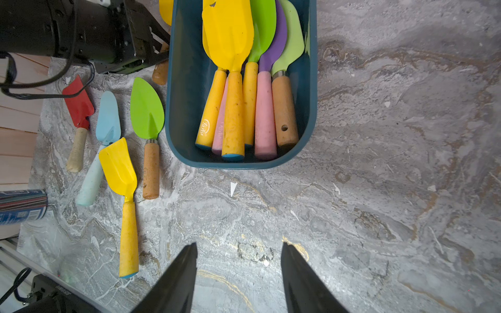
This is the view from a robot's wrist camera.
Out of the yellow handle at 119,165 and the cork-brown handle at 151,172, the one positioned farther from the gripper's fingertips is the yellow handle.
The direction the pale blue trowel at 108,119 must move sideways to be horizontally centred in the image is right.
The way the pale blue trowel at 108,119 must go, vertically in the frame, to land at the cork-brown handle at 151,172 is down.
